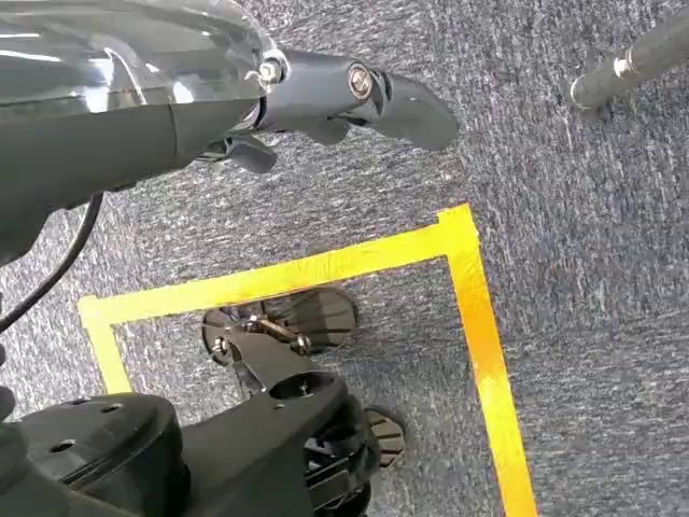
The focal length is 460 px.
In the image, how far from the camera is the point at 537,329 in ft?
1.90

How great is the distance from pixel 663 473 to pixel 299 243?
52.3 centimetres

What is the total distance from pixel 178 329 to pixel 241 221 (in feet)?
0.56

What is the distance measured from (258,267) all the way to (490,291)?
0.29 meters

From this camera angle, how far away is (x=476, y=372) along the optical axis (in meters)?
0.59

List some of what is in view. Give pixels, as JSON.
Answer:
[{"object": "table leg", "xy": [652, 49]}]

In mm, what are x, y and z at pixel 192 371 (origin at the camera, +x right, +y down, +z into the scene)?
(-209, 154, 615)

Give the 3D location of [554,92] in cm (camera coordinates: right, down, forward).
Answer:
(24.4, -19.4, 55.6)

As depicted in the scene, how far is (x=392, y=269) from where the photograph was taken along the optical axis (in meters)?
0.59

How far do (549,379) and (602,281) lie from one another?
134 millimetres

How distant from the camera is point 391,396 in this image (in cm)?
59.8

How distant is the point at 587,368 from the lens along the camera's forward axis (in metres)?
0.58

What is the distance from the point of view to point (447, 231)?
1.896ft

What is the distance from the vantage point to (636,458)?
0.58 metres

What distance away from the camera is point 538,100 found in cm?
55.7
